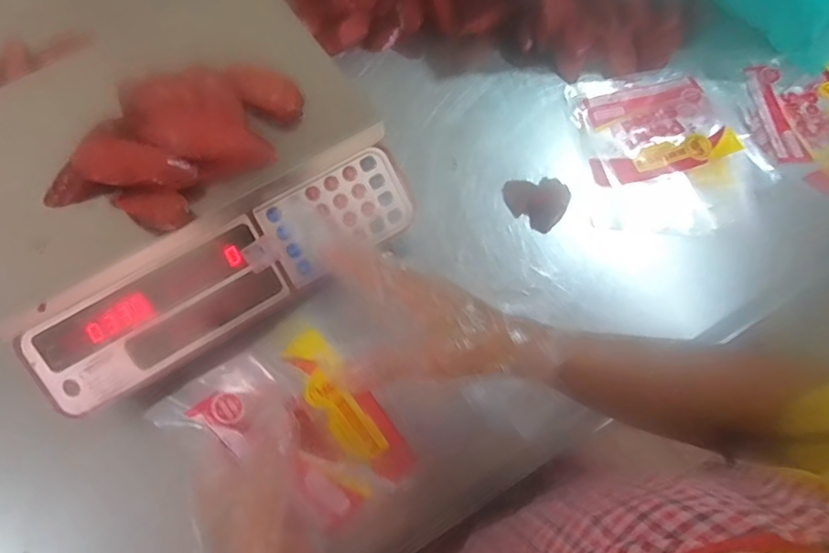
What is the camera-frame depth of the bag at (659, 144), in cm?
57.8
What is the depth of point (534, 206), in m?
0.548
